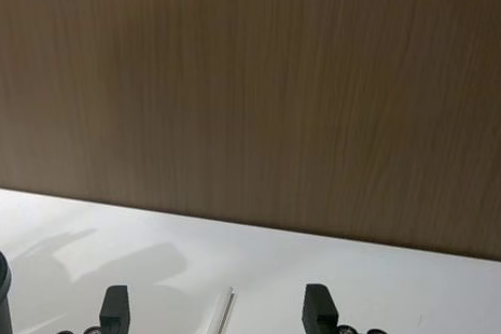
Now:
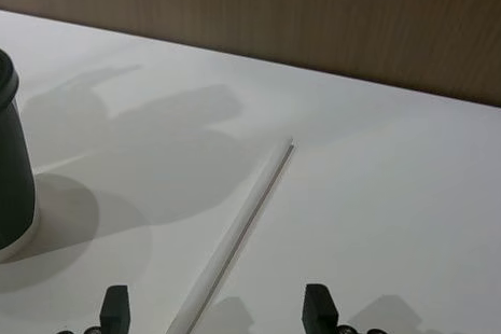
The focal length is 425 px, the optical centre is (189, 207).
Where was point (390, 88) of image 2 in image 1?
[303, 235]
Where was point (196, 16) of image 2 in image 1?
[139, 185]
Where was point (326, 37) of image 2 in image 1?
[247, 198]
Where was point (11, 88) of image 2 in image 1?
[6, 283]
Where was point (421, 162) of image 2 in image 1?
[336, 297]
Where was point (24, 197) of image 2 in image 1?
out of view
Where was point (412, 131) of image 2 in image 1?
[325, 271]
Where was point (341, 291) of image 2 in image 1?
out of view
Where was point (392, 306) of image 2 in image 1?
out of view
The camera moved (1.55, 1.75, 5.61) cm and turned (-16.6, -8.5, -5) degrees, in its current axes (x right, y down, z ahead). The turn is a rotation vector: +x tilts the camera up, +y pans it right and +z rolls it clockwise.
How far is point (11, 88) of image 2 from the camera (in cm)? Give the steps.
Same point in image 1: (6, 283)
Lens distortion: small
Corrected for the turn = (6, 283) rotated by (16.6, 8.5, 5) degrees = (77, 145)
Parallax in x = 77 - 11 = 66 px
Pixels from centre = 77 - 189 = -112 px
Depth = (focal length * move right - pixels from centre * move ahead) / parallax = (425 * 1.55 - (-112) * 5.61) / 66 = (658.75 - (-628.32)) / 66 = 1287.07 / 66 = 19.5 cm
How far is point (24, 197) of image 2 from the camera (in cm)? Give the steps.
Same point in image 1: out of view, so can't triangulate
Depth by eye ~ 22.5 cm
